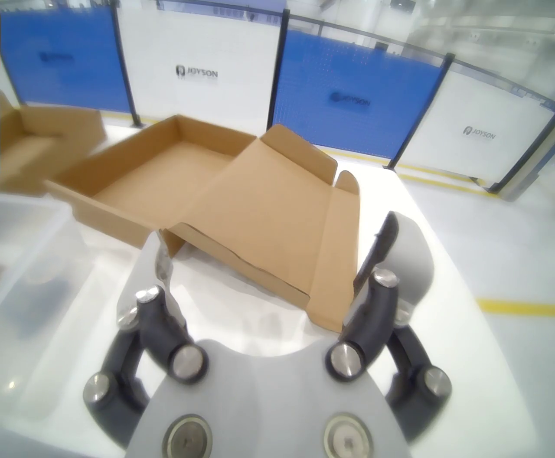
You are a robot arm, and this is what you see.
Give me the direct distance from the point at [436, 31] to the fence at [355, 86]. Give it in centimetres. ~77.6cm
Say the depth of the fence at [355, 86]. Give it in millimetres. ~1928mm
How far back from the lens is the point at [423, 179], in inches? ~98.8in
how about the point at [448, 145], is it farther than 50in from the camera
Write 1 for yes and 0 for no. 1
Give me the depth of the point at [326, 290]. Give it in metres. ~0.290m
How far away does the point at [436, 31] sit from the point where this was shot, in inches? ~62.5in
